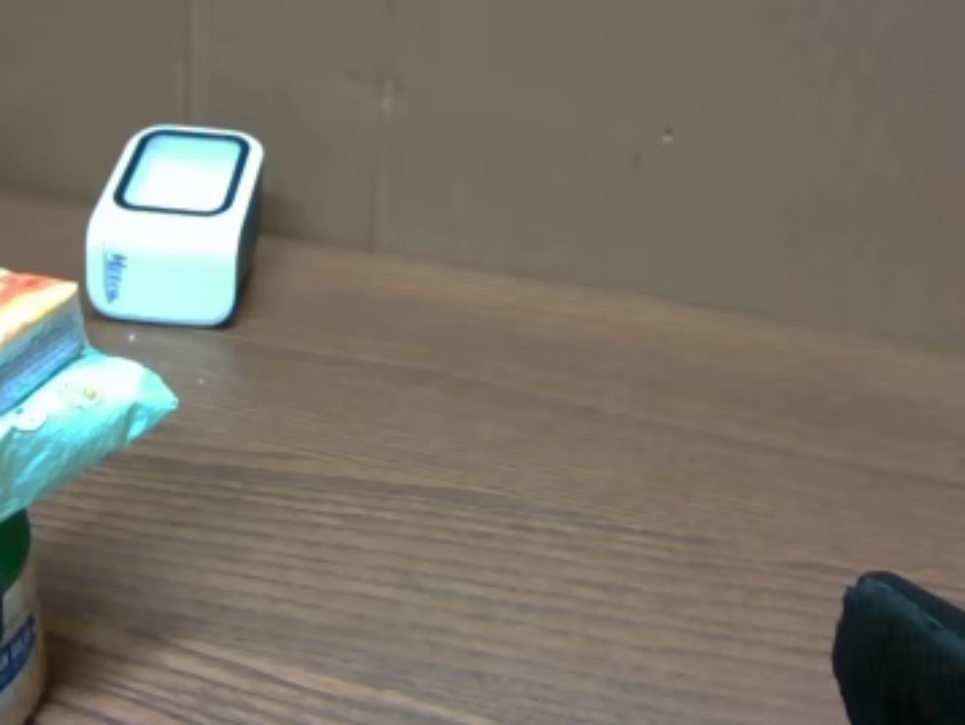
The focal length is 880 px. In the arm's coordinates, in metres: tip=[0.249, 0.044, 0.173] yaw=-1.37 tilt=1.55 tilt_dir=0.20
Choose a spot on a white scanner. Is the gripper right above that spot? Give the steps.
White scanner: at (179, 225)
Going straight down, the gripper lands: below the picture
Offset right in the picture ~ -0.131 m
Offset up in the picture ~ 0.402 m
Picture right, in the arm's axes = (cos(yaw), sin(yaw)) = (cos(-1.37), sin(-1.37)) = (0.199, -0.980)
Picture up, in the arm's axes = (-sin(yaw), cos(yaw)) = (0.980, 0.199)
Move = offset right * picture right + offset up * picture up = -0.131 * (0.199, -0.980) + 0.402 * (0.980, 0.199) = (0.368, 0.208) m
New position = tip + move = (0.249, 0.044) + (0.368, 0.208) = (0.617, 0.252) m
Length of the move = sqrt(0.368**2 + 0.208**2) = 0.423 m
Lined up (within 0.02 m)? 0.423 >= 0.02, so no
